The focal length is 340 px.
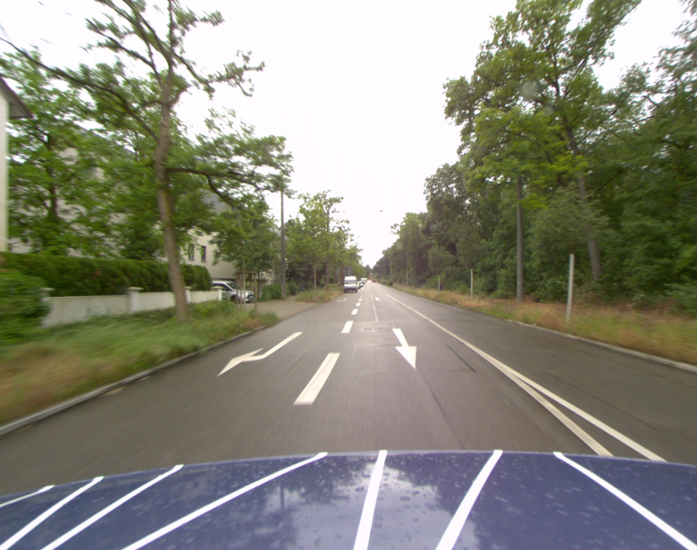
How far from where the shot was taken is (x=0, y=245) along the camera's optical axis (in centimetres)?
1325

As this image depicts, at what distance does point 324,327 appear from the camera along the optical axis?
41.2ft

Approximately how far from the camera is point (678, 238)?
1253 cm

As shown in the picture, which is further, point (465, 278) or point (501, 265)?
point (465, 278)

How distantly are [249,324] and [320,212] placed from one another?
2122 cm

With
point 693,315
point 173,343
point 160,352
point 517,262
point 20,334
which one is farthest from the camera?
point 517,262

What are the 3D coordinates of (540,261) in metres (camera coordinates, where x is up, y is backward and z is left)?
(0.94, -21.89, -13.12)

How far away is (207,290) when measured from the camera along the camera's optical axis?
19965mm

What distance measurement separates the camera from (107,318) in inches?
492

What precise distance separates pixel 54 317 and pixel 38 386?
23.7ft

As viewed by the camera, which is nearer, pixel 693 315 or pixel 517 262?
pixel 693 315

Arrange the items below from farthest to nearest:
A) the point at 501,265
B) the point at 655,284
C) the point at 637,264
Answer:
the point at 501,265, the point at 655,284, the point at 637,264

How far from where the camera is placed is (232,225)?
1352cm

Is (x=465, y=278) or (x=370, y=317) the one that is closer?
(x=370, y=317)

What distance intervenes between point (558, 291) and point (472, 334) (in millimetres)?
13732

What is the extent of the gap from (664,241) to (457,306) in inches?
425

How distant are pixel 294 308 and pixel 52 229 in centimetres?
1257

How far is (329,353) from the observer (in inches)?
320

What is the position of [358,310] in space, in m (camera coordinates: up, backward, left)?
(-2.00, -18.96, -0.67)

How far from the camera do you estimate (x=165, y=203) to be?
9.82 meters

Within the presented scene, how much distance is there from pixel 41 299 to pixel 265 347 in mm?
5789

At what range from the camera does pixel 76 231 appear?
2281 centimetres

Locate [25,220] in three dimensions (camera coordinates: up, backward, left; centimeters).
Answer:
(282, -1988, 1671)
